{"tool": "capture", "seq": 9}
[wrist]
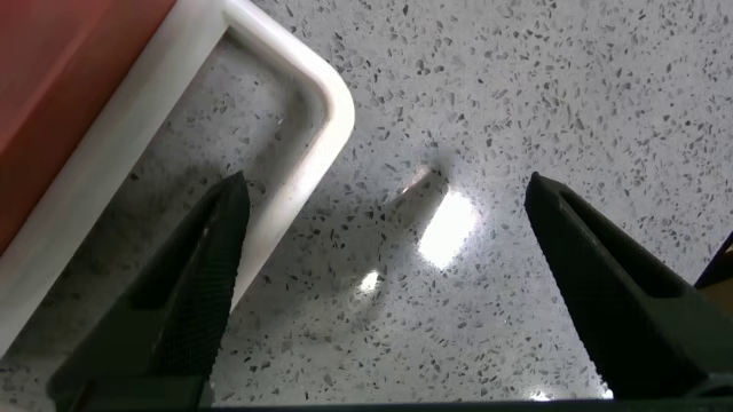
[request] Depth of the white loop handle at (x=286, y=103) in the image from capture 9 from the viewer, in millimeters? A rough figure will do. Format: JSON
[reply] {"value_mm": 142}
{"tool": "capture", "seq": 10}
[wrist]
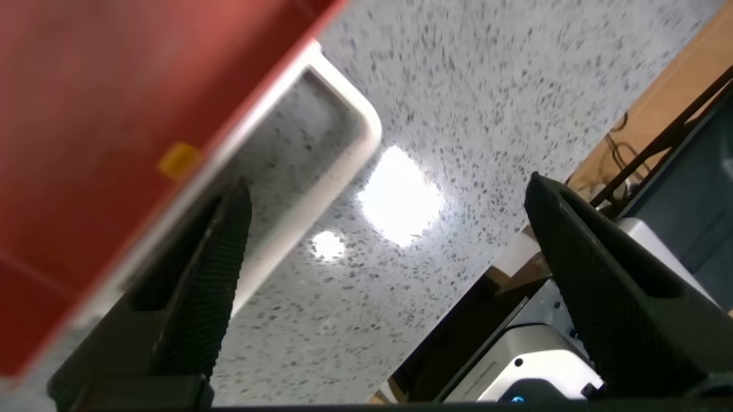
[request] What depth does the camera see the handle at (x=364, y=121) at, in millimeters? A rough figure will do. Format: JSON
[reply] {"value_mm": 170}
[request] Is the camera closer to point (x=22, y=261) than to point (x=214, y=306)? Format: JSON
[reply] {"value": false}
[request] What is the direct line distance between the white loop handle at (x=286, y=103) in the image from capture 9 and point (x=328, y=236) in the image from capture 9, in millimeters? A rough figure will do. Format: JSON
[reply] {"value_mm": 55}
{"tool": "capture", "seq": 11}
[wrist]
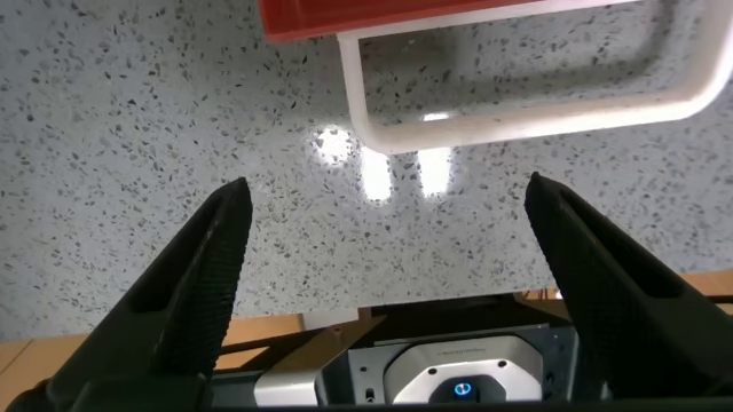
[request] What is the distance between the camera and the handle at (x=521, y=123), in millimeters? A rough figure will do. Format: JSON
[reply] {"value_mm": 151}
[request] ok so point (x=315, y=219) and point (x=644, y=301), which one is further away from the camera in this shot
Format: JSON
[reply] {"value": "point (x=315, y=219)"}
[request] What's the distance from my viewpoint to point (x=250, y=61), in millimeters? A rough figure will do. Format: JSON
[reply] {"value_mm": 167}
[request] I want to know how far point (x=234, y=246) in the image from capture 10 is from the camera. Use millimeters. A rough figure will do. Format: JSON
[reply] {"value_mm": 112}
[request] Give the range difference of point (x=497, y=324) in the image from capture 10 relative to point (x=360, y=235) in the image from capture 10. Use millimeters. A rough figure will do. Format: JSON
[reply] {"value_mm": 97}
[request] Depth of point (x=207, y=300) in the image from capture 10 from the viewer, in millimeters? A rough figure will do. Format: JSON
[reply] {"value_mm": 93}
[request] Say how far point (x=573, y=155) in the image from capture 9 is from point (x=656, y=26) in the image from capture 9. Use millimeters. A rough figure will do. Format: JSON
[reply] {"value_mm": 70}
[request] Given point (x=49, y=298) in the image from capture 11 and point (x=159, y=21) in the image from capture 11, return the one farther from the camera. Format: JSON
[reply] {"value": "point (x=49, y=298) in the image from capture 11"}
